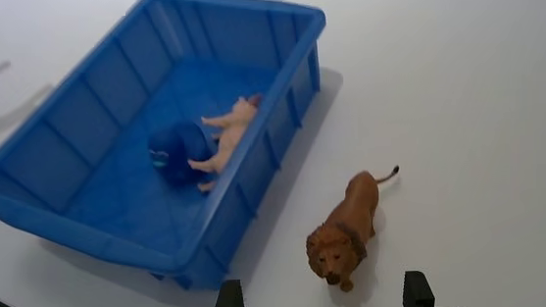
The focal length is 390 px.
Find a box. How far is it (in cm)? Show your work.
Pixel: (234, 7)
Edge pixels: (72, 71), (276, 173)
Size in the image = √((276 - 72)² + (173 - 71)²) = 228 px
Real size ≈ 18.2 cm
Distance = focal length · real size / size in the image = 390 · 18.2 / 228 = 31.1 cm
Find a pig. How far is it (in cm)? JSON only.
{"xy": [226, 129], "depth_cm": 31.0}
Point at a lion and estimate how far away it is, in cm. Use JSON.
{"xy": [344, 227], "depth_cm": 22.1}
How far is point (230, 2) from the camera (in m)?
0.336
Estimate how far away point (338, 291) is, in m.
0.265
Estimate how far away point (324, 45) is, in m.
0.402
